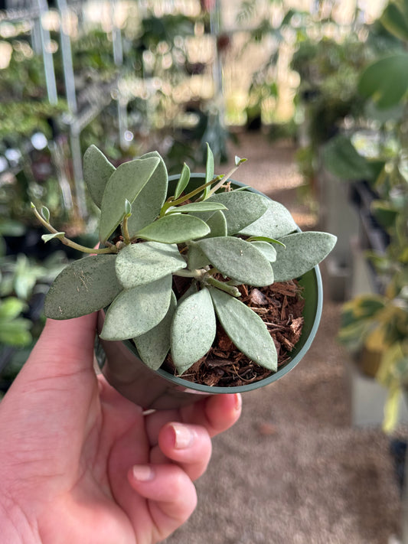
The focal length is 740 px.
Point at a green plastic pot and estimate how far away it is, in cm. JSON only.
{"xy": [178, 387], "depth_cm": 33.1}
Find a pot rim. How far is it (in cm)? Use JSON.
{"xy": [269, 378], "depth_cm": 31.9}
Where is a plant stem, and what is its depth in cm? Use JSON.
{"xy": [70, 242], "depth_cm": 29.1}
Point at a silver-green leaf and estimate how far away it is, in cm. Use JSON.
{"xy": [123, 190], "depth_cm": 28.9}
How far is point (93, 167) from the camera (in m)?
0.318
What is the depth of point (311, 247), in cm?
31.8
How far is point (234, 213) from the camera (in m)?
0.306
